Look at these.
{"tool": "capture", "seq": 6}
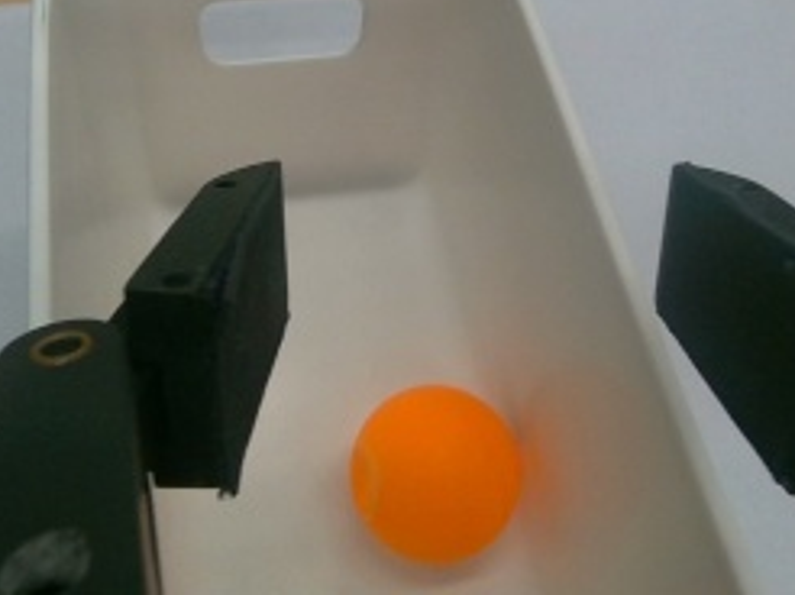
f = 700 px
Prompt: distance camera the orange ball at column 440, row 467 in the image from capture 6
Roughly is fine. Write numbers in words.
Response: one hundred sixty-nine millimetres

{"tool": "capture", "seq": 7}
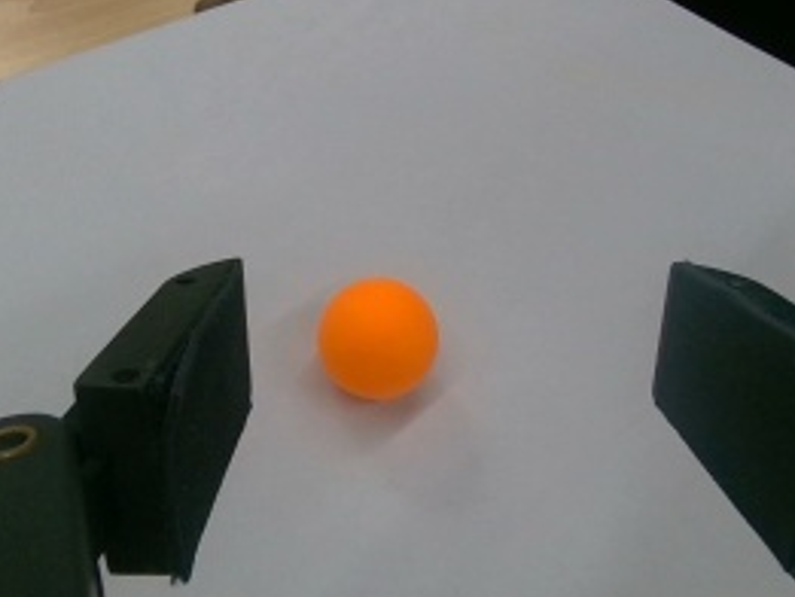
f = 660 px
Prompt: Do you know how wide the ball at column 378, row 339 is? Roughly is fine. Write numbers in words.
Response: thirty-eight millimetres

